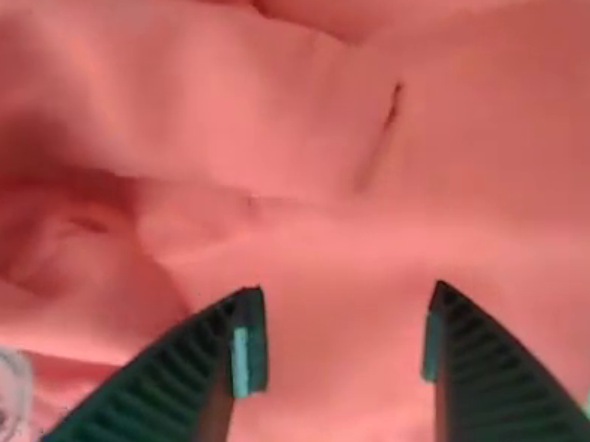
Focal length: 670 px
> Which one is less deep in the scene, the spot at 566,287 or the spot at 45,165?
The spot at 45,165.
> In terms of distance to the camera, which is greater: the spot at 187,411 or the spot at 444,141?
The spot at 444,141.
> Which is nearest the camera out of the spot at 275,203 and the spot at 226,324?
The spot at 226,324.
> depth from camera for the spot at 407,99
Roughly 164 mm.
